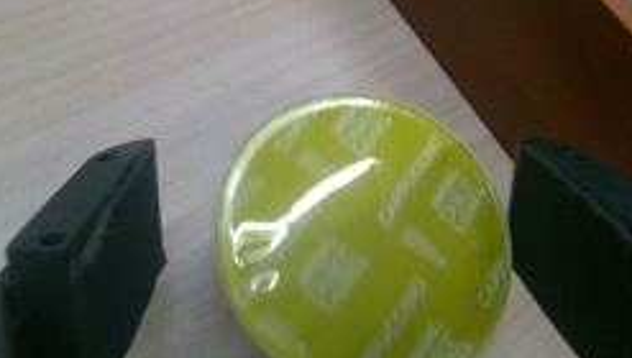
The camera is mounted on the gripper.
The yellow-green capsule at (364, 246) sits 0.095 meters from the camera.
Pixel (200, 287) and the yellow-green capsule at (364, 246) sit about 0.045 meters from each other.
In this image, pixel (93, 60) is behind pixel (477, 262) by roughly 0.043 meters.
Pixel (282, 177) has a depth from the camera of 0.097 meters.
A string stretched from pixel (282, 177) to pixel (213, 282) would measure 0.040 meters.
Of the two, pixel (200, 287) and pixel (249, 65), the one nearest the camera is pixel (200, 287).
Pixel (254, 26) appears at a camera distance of 0.148 meters.
